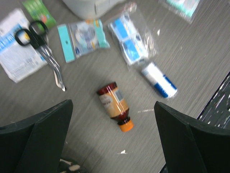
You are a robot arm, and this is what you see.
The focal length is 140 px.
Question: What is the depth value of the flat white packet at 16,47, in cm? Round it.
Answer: 27

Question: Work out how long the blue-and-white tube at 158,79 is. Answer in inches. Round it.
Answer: 3

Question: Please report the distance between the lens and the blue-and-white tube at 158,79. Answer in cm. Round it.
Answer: 29

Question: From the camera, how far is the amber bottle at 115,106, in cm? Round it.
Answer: 27

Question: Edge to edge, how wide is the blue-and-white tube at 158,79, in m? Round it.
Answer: 0.03

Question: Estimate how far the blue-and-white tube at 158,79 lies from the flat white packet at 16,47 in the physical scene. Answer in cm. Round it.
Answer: 29

